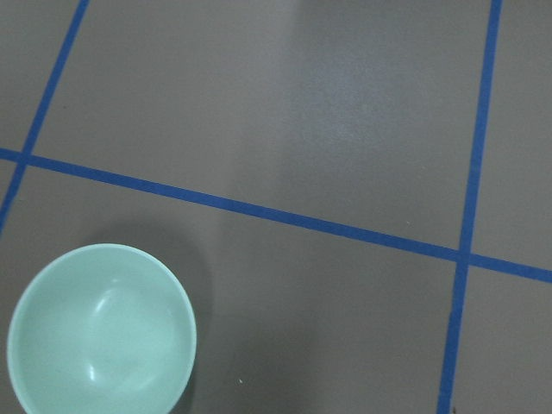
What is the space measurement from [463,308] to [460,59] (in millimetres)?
226

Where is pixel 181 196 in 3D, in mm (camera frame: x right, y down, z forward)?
(-84, -8, 353)

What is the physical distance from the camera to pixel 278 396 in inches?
12.49

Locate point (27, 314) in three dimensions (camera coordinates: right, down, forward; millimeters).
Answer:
(-182, 79, 289)

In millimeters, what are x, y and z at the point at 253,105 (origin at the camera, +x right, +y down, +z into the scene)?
(-21, -93, 368)

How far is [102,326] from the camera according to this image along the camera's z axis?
32.2 cm

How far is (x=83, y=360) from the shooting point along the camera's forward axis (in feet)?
1.03

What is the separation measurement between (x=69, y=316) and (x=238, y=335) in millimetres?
134

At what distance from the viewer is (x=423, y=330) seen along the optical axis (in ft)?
1.06

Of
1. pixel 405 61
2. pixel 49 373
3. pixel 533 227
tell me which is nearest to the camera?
pixel 49 373

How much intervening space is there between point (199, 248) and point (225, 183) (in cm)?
6.2

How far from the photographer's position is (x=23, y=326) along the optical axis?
0.29 metres

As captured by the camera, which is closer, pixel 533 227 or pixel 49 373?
pixel 49 373

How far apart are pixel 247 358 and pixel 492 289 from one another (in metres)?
0.21

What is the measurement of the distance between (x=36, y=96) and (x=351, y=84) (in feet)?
0.98

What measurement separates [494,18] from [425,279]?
0.846ft

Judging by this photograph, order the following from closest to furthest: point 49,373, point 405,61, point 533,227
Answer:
point 49,373
point 533,227
point 405,61

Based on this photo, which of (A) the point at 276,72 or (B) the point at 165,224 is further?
(A) the point at 276,72

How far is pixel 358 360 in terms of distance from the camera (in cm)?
32.0

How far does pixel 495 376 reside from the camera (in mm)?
314

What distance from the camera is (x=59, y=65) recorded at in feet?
1.26

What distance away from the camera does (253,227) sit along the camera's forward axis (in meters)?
0.35

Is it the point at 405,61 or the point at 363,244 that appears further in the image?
the point at 405,61
